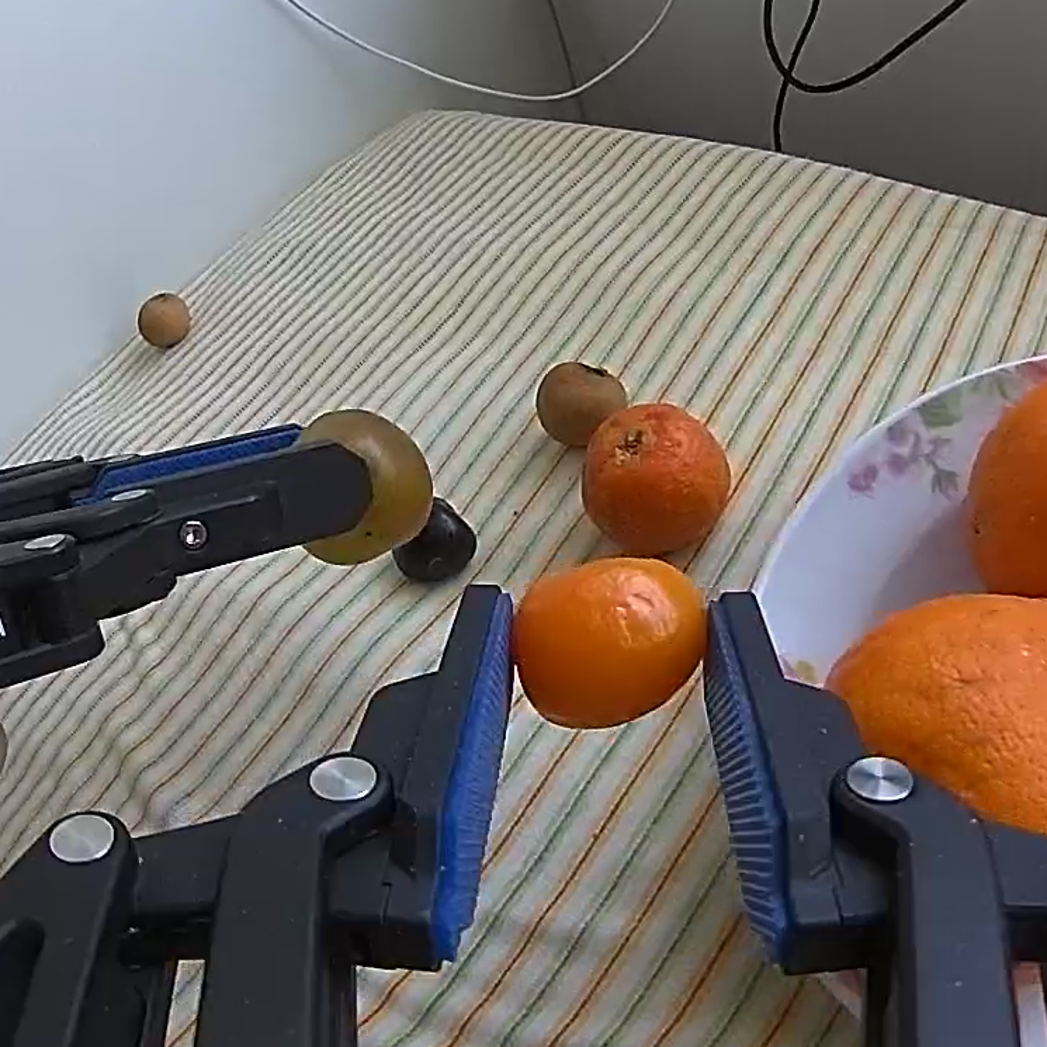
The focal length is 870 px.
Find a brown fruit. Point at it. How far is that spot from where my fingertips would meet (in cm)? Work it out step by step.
Where the fingertips would meet: pixel (601, 639), depth ≈ 12.9 cm
Brown fruit: pixel (581, 399), depth ≈ 25.7 cm
Ahead = object depth - fingertip depth = 25.7 - 12.9 = 12.8 cm
Right of the fingertips ≈ -0.5 cm
Down from the fingertips ≈ -3.7 cm
Straight-line distance = sqrt(ahead^2 + right^2 + down^2) = sqrt(12.8^2 + (-0.5)^2 + (-3.7)^2) = 13.3 cm
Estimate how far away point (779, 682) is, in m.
0.099
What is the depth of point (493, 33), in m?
0.533
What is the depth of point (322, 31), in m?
0.435
